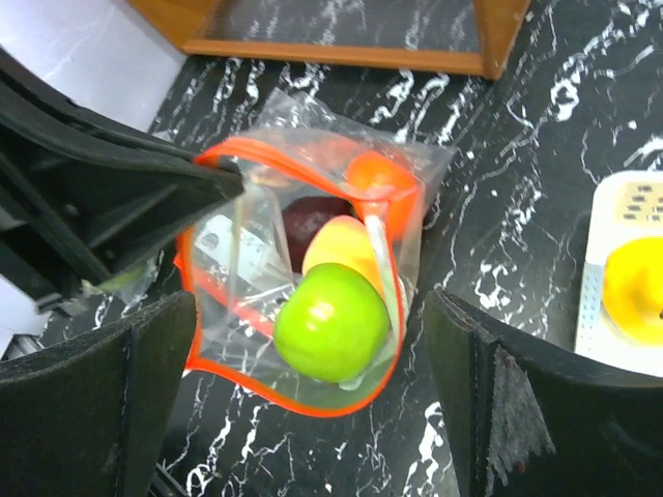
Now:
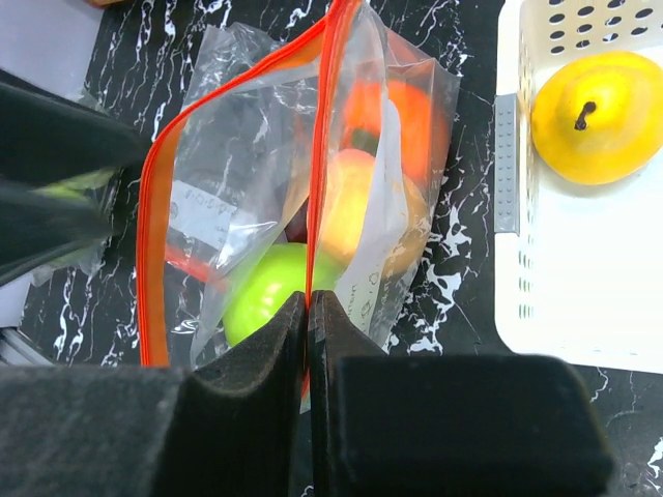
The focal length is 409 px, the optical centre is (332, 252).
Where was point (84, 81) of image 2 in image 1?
[155, 115]
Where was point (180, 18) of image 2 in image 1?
[264, 83]
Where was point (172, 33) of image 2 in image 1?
[254, 95]
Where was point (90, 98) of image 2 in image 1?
[160, 133]
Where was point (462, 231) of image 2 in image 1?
hidden
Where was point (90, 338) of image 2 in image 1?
hidden
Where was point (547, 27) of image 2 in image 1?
[628, 201]
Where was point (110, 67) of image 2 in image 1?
[184, 110]
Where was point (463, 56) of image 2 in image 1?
[537, 193]
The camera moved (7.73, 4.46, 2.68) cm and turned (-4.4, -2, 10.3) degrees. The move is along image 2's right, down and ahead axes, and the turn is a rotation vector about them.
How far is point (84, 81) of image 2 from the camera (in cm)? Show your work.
Same point in image 1: (155, 115)
Lens distortion: small
Without the rotation = (155, 115) rotated by (4.4, 2, -10.3) degrees = (143, 115)
Disparity in x = 143 − 84 = 59 px
Pixels from centre = 143 − 332 = -189 px
Depth = (focal length × move right − pixels from centre × move ahead) / disparity = (409 × 7.73 − (-189) × 2.68) / 59 = (3161.57 − (-506.52)) / 59 = 3668.09 / 59 = 62.2 cm
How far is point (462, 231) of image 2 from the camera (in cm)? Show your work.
Same point in image 1: hidden, so can't triangulate
Depth by eye ≈ 31.0 cm
